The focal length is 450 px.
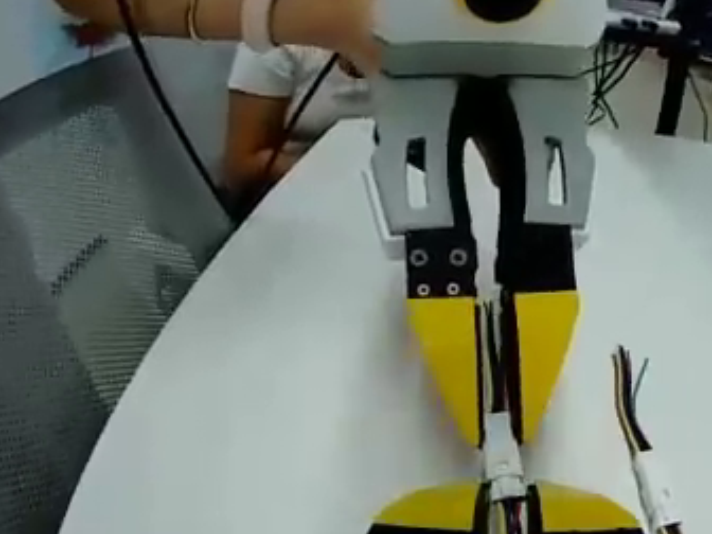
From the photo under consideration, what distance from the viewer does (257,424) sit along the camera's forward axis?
7.54 inches

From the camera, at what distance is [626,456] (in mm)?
144

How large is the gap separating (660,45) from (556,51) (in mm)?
449

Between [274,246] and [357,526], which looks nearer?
[357,526]

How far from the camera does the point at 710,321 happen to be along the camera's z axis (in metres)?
0.193

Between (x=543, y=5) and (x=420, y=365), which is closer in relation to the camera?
(x=543, y=5)

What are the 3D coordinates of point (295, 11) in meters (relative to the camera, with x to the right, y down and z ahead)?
(-0.044, -0.140, 0.221)

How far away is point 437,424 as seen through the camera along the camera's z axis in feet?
0.581

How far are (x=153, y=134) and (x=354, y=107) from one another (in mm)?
477

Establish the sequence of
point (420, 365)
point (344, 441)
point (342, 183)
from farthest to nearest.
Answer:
1. point (342, 183)
2. point (420, 365)
3. point (344, 441)

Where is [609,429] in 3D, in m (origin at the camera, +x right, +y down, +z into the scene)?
(0.103, 0.069, 0.157)

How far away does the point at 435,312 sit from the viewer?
131mm

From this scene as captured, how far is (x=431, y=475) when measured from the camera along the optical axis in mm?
157

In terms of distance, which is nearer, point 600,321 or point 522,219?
point 522,219

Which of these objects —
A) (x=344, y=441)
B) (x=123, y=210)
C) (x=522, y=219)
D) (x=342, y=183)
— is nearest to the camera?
(x=522, y=219)

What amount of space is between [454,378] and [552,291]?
40 mm

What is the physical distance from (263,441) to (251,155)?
62.7 centimetres

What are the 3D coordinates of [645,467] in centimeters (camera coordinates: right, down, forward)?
(10.5, 7.8, 13.1)

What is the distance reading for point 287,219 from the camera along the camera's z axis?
348 mm

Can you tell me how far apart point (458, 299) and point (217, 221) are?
0.264m

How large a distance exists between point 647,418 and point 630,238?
163 millimetres

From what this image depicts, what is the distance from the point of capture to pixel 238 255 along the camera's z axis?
314 mm

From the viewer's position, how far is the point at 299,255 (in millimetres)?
302
